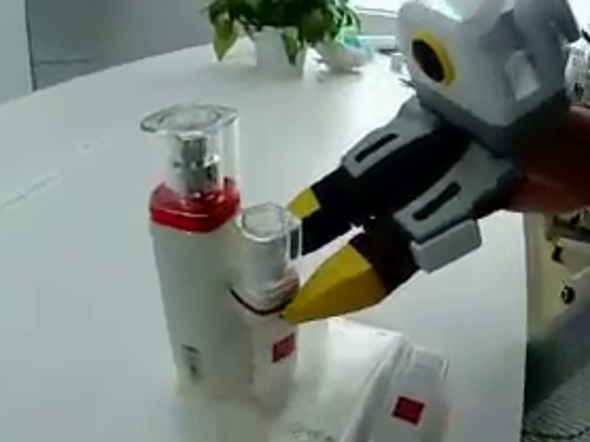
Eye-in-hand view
is the spot at (499, 115) further away than 11 inches from cam
Answer yes or no.
no
checking depth order, the spot at (111, 245) or the spot at (342, 326) nearer the camera?
the spot at (342, 326)
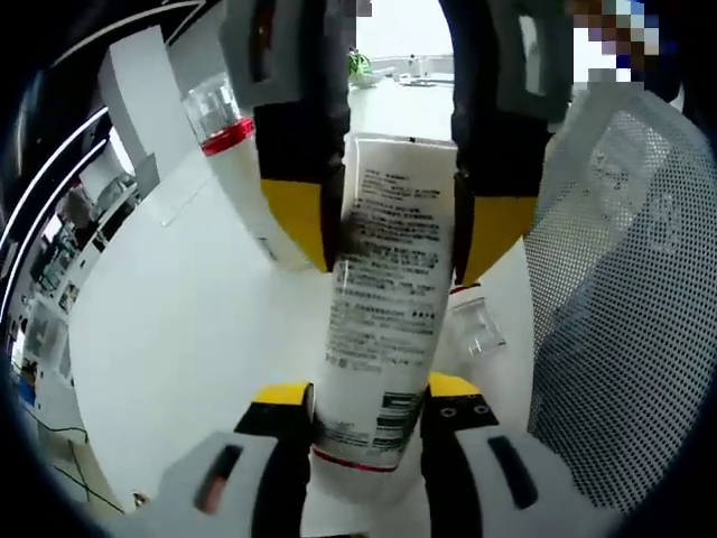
is the spot at (389, 87) further away than 20 inches from cam
Answer yes or no.
yes
checking depth order, the spot at (308, 269) or the spot at (397, 363) nearer the camera?
the spot at (397, 363)
